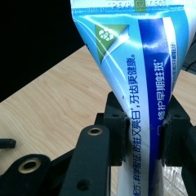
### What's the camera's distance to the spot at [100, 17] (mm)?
75 mm.

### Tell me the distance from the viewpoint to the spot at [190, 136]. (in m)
0.066 m.

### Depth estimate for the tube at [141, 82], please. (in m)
0.075 m.

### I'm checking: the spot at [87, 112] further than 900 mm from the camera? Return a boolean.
False

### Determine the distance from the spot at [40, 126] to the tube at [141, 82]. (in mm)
389 mm.

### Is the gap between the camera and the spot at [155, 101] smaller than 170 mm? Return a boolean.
True

